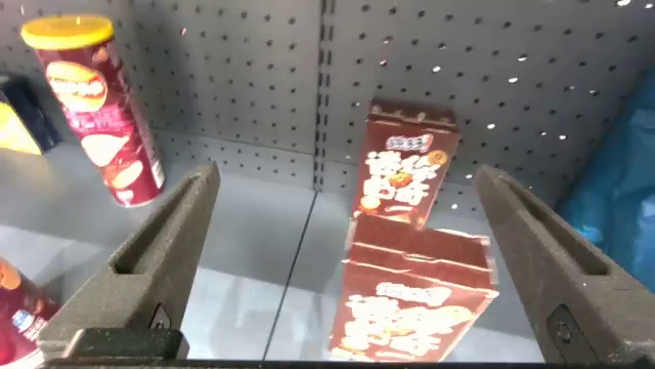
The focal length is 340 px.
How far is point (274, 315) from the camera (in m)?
0.343
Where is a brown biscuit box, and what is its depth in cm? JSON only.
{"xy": [412, 132], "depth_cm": 33.9}
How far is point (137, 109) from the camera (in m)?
0.372
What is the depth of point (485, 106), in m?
0.357
